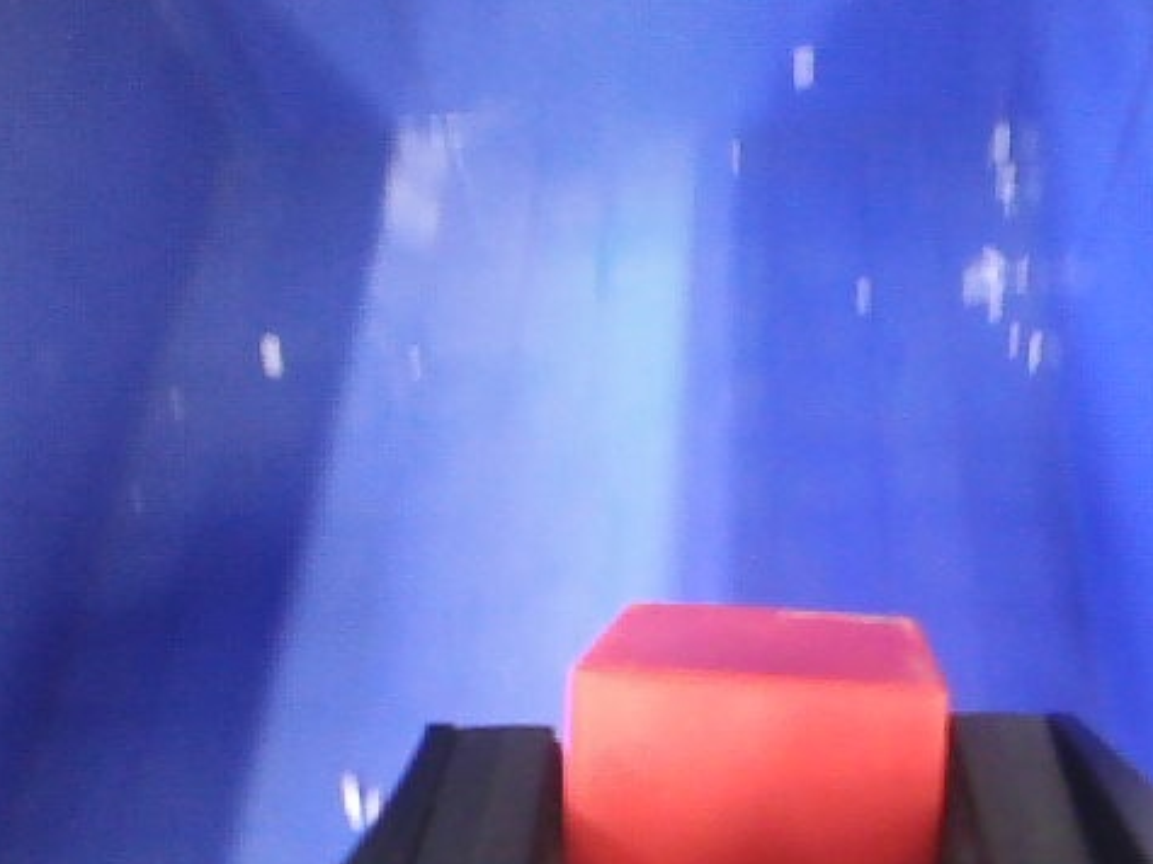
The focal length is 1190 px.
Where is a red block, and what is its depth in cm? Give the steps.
Position in the image: (756, 760)
Opposite edges: (565, 814), (938, 839)
Size in pixels = √((938 − 565)² + (839 − 814)²) = 374 px
Physical size ≈ 3.2 cm
Distance from the camera = focal length × physical size / size in pixels = 1190 × 3.2 / 374 = 10.2 cm
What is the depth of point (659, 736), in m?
0.103
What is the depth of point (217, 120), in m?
0.470
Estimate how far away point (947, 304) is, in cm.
43.2
